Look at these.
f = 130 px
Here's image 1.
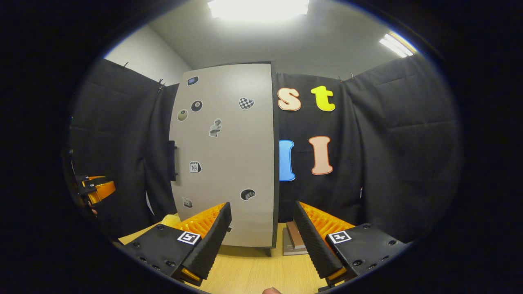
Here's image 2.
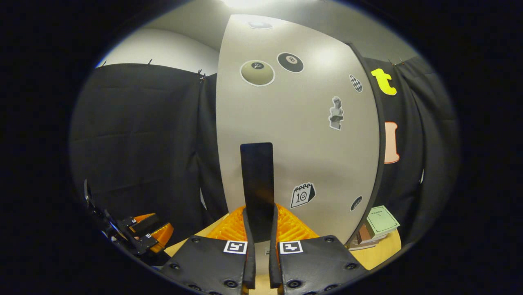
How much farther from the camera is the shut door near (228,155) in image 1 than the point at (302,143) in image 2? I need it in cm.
19.5 cm.
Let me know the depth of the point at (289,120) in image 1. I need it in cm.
84.8 cm.
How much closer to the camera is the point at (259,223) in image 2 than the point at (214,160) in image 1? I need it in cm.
24.2 cm.
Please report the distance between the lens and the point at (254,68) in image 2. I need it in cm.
14.1 cm.
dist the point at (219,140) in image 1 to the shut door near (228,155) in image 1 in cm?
5.7 cm.
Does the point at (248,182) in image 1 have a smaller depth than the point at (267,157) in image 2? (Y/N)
N.
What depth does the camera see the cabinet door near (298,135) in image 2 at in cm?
16.0 cm.
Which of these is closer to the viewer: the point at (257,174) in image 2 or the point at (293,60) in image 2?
The point at (257,174) in image 2.
